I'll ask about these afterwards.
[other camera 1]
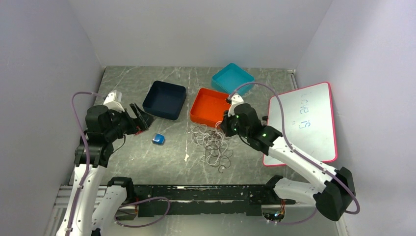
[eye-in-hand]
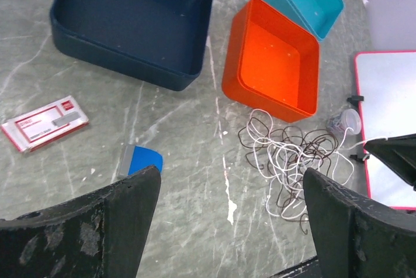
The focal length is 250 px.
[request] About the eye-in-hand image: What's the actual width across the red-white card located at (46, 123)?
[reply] approx. 0.039m
